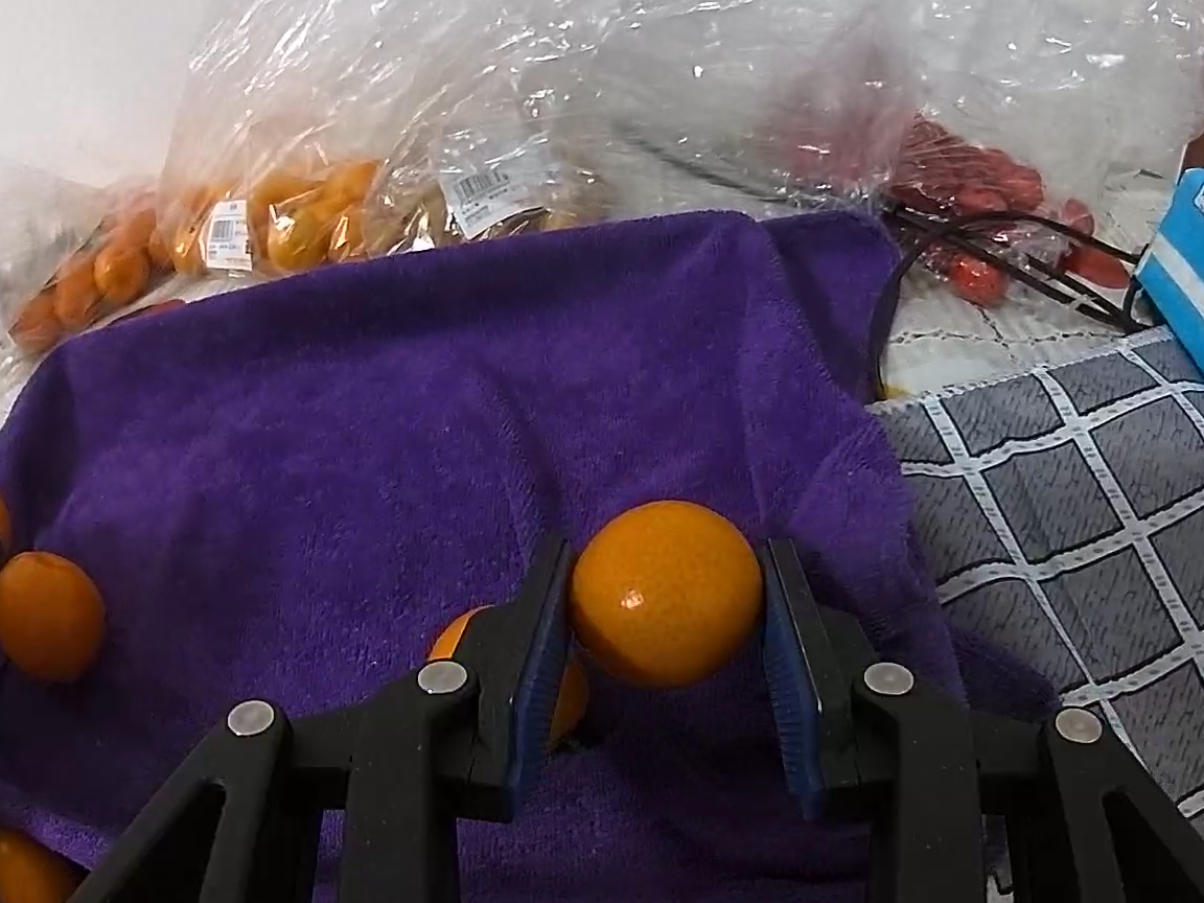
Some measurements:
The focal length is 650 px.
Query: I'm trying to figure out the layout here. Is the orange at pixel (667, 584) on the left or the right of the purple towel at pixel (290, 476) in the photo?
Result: right
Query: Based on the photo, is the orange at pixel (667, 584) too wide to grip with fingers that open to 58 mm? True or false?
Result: false
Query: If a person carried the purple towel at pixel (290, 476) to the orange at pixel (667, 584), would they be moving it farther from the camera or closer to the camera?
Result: closer
